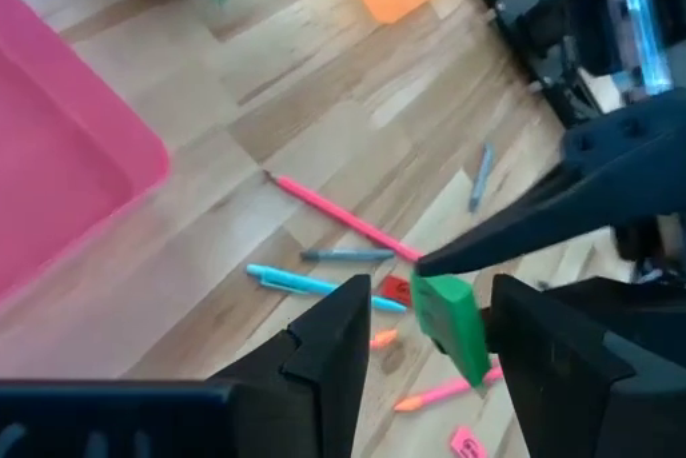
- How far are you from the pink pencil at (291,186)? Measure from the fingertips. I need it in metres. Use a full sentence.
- From the end effector fingertips to the pink pencil at (291,186) it is 0.26 m.
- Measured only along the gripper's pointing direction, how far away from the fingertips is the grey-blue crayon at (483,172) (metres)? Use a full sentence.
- To be level with the grey-blue crayon at (483,172), the gripper must still advance 0.38 m.
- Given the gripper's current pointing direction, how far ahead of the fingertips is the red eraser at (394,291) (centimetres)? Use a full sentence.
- Only counting the approach direction, the red eraser at (394,291) is forward of the fingertip plane by 25 cm.
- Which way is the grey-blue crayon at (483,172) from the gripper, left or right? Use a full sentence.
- The lateral correction needed for the grey-blue crayon at (483,172) is to the right.
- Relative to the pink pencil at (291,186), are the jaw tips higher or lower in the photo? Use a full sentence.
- The jaw tips are lower in the photo.
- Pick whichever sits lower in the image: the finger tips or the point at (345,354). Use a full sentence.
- In the image, the point at (345,354) appears lower than the finger tips.
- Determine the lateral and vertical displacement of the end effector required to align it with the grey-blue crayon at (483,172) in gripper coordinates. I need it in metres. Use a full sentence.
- The alignment correction needed for the grey-blue crayon at (483,172) in the gripper's frame is 0.08 m to the right and 0.06 m down.
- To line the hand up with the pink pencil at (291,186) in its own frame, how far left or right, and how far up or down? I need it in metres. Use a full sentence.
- To center the pink pencil at (291,186) on the tool axis, the gripper moves 0.10 m to the left and 0.04 m down.
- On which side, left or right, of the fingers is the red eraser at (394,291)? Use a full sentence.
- In this image, the red eraser at (394,291) sits on the gripper's left.
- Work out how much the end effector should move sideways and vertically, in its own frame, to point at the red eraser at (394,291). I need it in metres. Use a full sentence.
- In the gripper frame, pointing the fingers straight at the red eraser at (394,291) calls for a shift of 0.02 m to the left and 0.14 m down.
